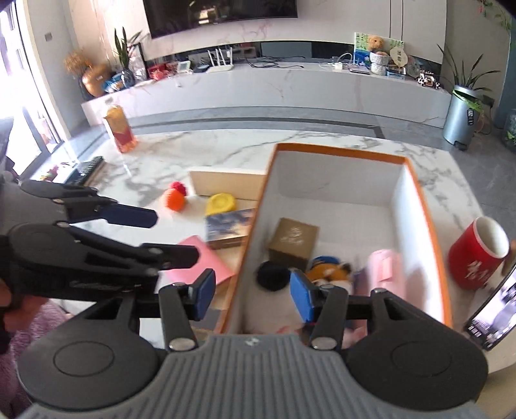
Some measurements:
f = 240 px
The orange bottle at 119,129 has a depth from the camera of 59 cm.
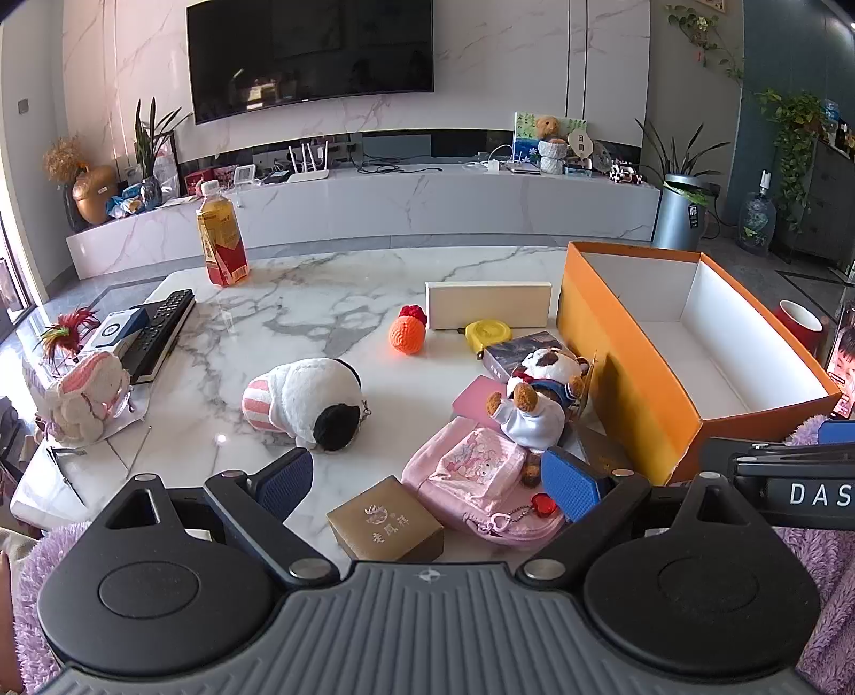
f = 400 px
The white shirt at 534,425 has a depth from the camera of 27 cm.
